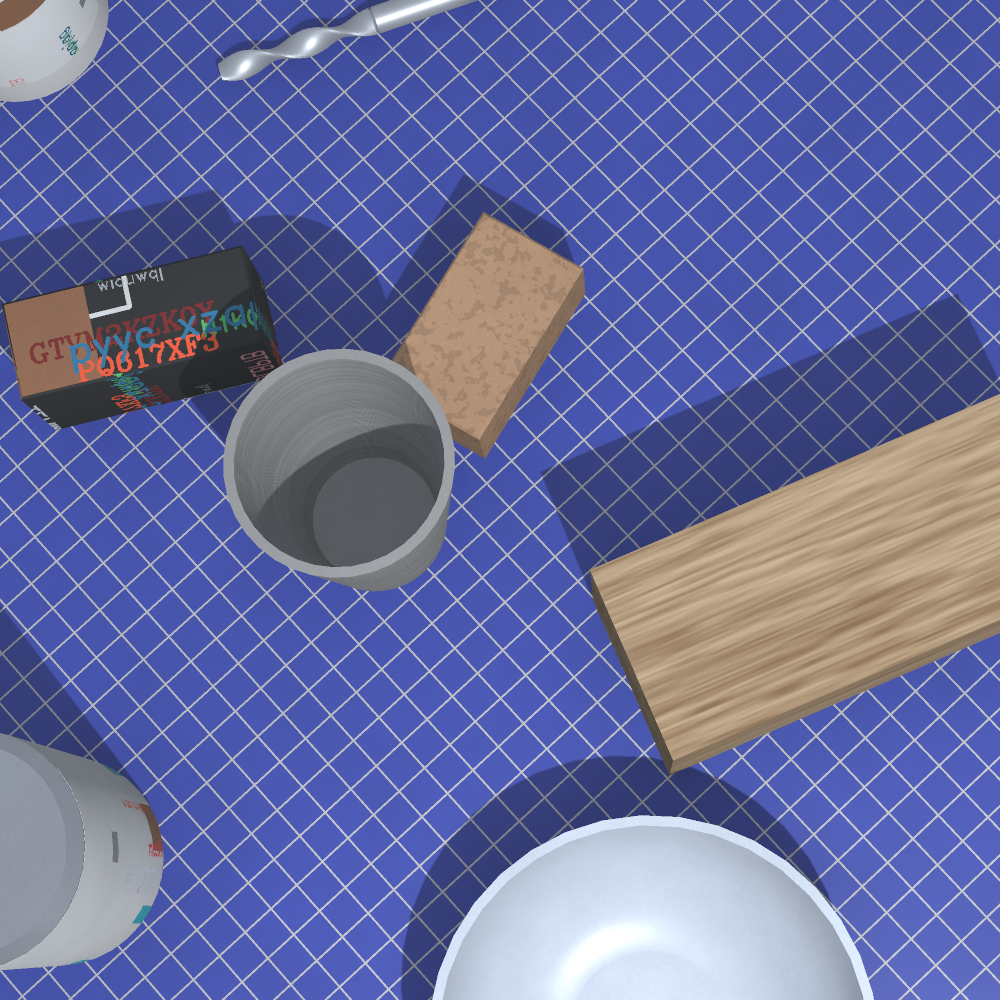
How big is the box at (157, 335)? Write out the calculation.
Real size: about 8.4 cm
Opposite edges: (15, 370), (269, 308)
Size in pixels = sqrt((269 - 15)^2 + (370 - 308)^2) = 261 px
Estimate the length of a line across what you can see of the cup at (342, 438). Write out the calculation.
Real size: about 6.6 cm
Opposite edges: (322, 577), (355, 350)
Size in pixels = sqrt((355 - 322)^2 + (577 - 350)^2) = 229 px
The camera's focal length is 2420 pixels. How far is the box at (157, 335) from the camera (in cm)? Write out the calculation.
Depth = focal length * real size / size in pixels = 2420 * 8.4 / 261 = 77.9 cm
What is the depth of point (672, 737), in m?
0.703
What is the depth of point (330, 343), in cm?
80.3
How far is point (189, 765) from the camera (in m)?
0.782
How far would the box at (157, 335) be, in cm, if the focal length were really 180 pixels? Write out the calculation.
Depth = focal length * real size / size in pixels = 180 * 8.4 / 261 = 5.8 cm
